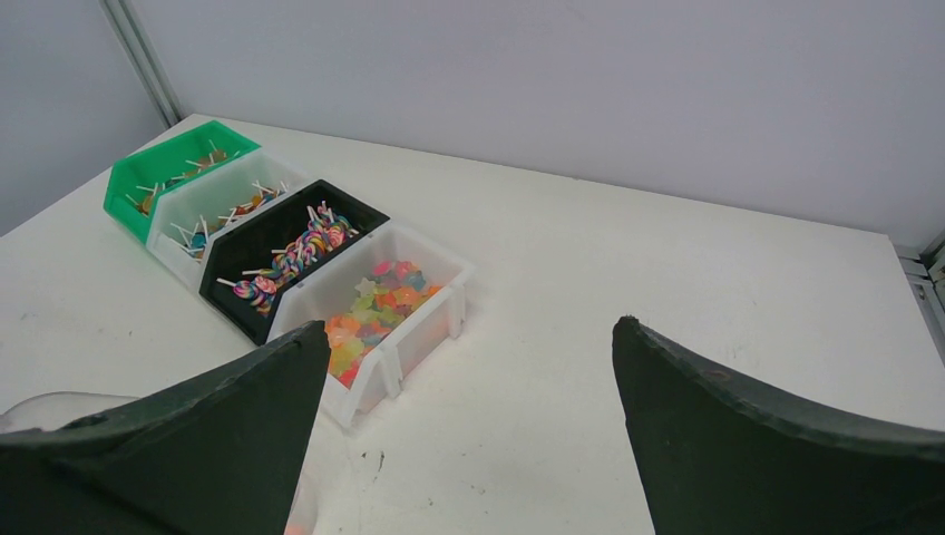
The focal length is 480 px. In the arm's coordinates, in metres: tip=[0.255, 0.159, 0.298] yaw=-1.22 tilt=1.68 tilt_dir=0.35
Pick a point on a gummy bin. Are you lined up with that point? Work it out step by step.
Gummy bin: at (320, 298)
Where the gripper would land, going straight down: below the picture
Offset right in the picture ~ -0.155 m
Offset up in the picture ~ 0.226 m
Picture right, in the arm's axes = (cos(yaw), sin(yaw)) = (cos(-1.22), sin(-1.22)) = (0.344, -0.939)
Picture up, in the arm's axes = (-sin(yaw), cos(yaw)) = (0.939, 0.344)
Move = offset right * picture right + offset up * picture up = -0.155 * (0.344, -0.939) + 0.226 * (0.939, 0.344) = (0.159, 0.223) m
Goal = tip + move = (0.255, 0.159) + (0.159, 0.223) = (0.414, 0.382) m
Length of the move = sqrt(0.159**2 + 0.223**2) = 0.274 m
Lined up (within 0.02 m)? 0.274 >= 0.02, so no
